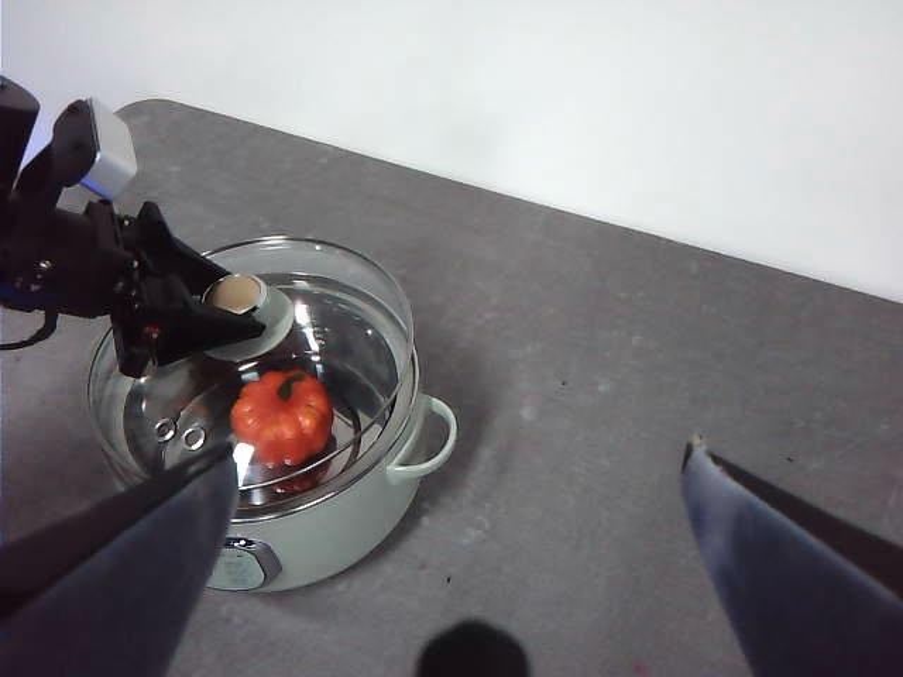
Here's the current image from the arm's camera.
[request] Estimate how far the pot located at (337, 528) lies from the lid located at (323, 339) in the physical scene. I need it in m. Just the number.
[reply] 0.184
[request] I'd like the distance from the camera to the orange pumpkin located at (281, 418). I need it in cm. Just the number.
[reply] 49.8
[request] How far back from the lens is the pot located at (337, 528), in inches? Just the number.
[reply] 17.8
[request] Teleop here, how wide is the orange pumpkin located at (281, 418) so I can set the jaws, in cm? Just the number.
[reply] 7.4
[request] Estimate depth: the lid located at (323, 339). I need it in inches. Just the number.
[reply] 22.6
